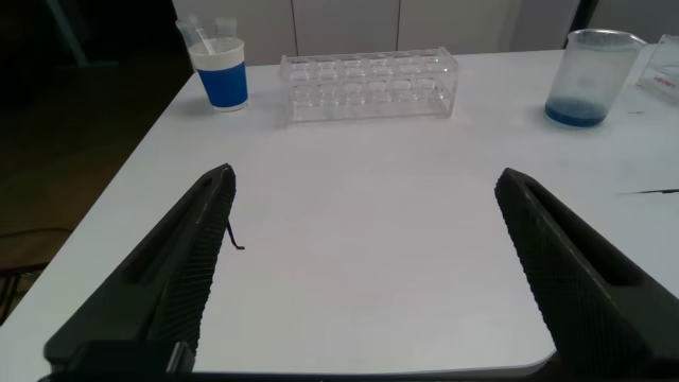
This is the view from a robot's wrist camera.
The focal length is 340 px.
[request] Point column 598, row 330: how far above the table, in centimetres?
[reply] 17.6
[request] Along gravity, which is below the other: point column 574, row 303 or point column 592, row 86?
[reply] point column 592, row 86
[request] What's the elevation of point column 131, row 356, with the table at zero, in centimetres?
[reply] 18.8
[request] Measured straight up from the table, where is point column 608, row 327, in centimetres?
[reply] 17.9
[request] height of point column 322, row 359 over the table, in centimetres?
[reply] 0.0
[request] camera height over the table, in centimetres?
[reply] 24.6
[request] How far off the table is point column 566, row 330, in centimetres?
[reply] 16.7
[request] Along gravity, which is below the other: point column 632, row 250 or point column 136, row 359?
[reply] point column 632, row 250
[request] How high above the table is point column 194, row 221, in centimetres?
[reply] 18.4
